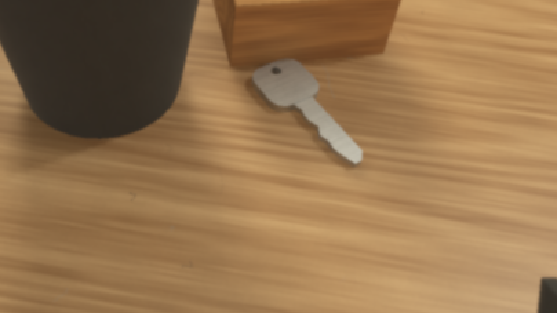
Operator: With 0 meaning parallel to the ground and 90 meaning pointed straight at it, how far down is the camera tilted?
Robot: 52°.
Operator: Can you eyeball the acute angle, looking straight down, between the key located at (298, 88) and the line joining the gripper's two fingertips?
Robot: 58°.
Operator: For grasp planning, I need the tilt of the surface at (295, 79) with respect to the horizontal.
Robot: 0°.
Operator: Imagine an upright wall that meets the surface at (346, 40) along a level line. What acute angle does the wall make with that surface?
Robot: 0°.
